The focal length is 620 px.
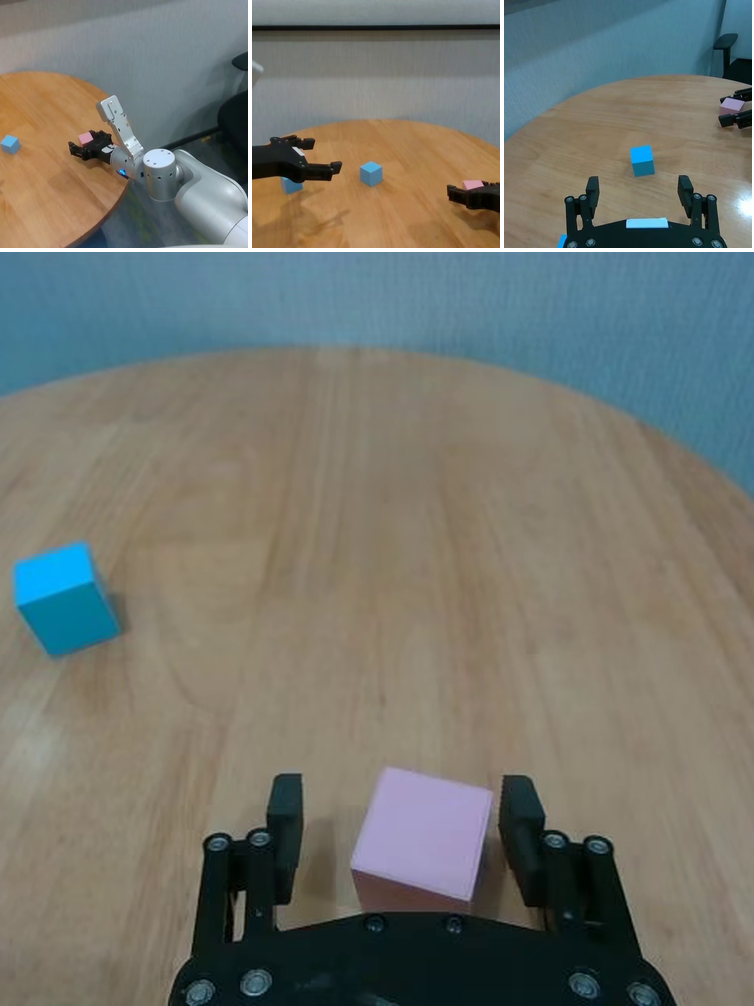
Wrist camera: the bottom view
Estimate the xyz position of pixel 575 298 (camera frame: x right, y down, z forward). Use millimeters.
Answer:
(128, -213, 400)

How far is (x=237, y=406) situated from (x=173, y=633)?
0.210 meters

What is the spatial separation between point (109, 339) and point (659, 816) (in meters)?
0.543

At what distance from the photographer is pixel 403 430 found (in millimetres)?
364

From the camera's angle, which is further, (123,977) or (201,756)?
(201,756)

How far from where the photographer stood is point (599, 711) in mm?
214

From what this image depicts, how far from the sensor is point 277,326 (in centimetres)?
46.9

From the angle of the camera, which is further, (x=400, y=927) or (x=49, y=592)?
(x=49, y=592)

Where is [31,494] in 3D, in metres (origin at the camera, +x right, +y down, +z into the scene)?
(-0.197, -0.077, 0.348)

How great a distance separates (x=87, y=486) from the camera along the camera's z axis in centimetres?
34.9

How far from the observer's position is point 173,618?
0.265 m

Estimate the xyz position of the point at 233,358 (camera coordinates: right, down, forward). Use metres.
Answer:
(-0.109, -0.205, 0.466)

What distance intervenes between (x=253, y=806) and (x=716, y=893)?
13.7cm

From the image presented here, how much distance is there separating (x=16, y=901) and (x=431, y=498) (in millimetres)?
239

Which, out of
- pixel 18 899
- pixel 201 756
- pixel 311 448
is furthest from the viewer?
pixel 311 448

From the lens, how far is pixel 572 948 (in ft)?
0.350

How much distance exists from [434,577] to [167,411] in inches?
9.79

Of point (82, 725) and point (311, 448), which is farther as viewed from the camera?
point (311, 448)

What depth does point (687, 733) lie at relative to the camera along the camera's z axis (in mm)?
205

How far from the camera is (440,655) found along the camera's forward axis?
9.37 inches

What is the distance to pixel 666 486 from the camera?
0.303 m

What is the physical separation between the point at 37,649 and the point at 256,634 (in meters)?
0.095

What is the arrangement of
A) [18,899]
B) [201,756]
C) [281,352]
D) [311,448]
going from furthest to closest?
[281,352]
[311,448]
[201,756]
[18,899]
